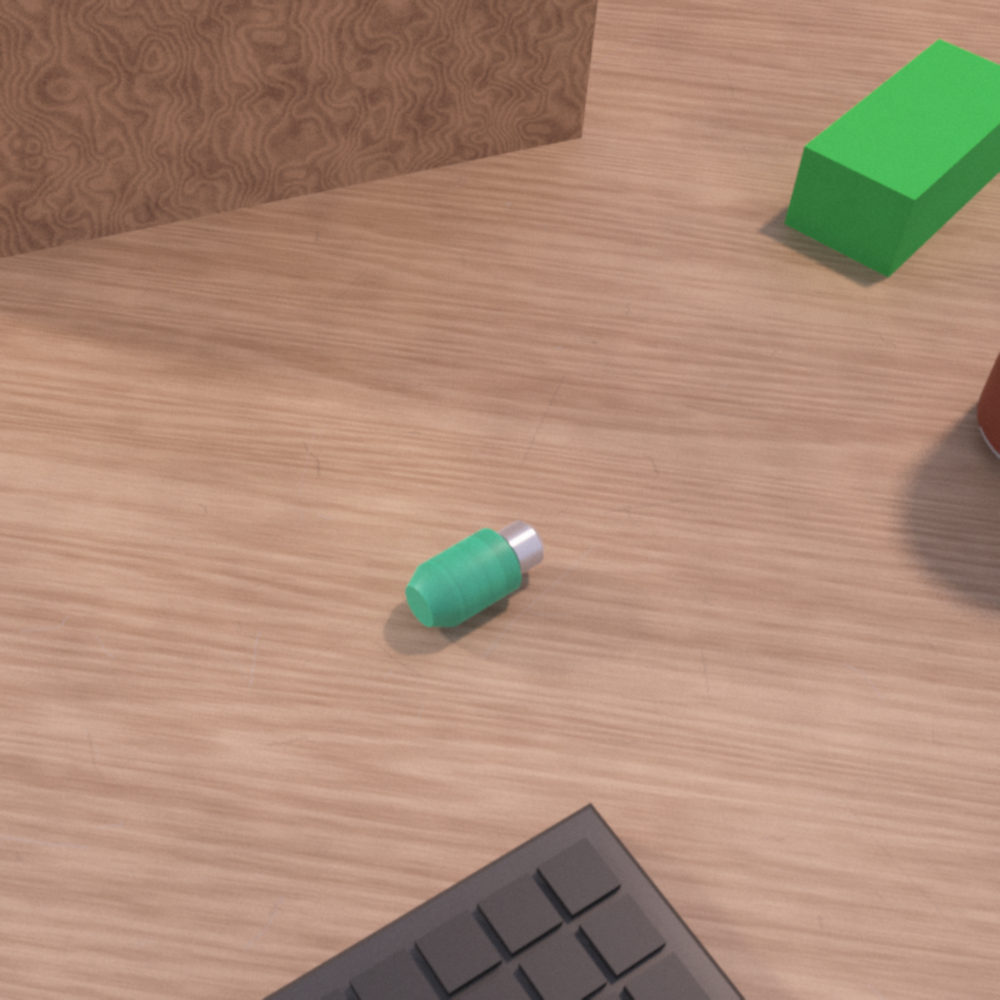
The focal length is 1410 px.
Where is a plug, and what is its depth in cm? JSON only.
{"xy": [473, 574], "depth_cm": 43.1}
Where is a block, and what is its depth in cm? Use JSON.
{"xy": [902, 159], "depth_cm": 55.8}
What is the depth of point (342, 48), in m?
0.540
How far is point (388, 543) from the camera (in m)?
0.464
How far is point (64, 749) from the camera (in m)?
0.406
